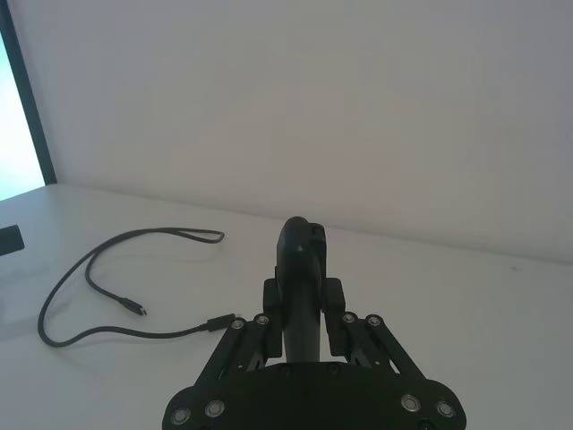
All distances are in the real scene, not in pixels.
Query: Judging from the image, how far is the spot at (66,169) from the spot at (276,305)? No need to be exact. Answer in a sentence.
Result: The real-world distance between the spot at (66,169) and the spot at (276,305) is approximately 84cm.
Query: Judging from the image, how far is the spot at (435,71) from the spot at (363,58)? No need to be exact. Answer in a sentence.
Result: The real-world distance between the spot at (435,71) and the spot at (363,58) is approximately 10cm.
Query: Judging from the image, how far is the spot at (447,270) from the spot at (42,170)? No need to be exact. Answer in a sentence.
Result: The real-world distance between the spot at (447,270) and the spot at (42,170) is approximately 87cm.
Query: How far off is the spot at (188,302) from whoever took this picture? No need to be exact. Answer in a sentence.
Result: From the lens, the spot at (188,302) is about 42cm away.
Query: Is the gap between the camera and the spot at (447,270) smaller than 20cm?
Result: No
